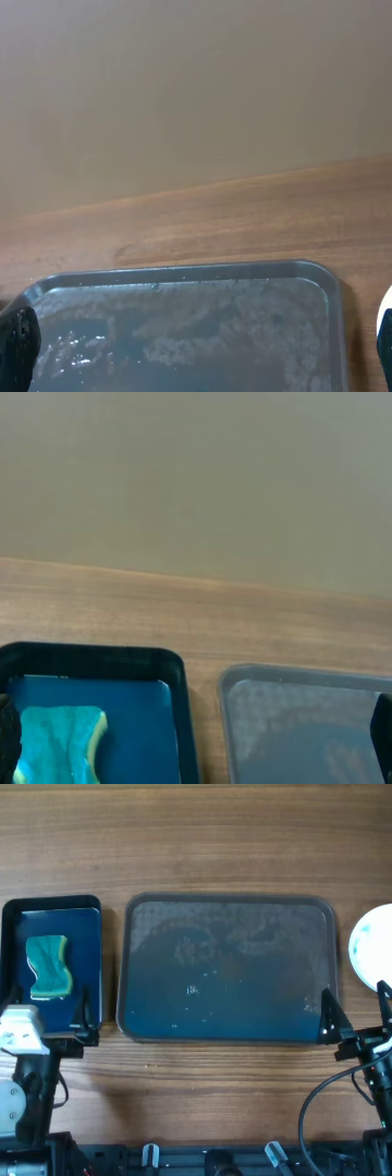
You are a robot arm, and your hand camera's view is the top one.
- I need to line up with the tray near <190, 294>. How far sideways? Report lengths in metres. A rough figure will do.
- 0.02 metres left
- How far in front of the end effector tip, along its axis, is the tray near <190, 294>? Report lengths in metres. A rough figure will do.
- 0.24 metres
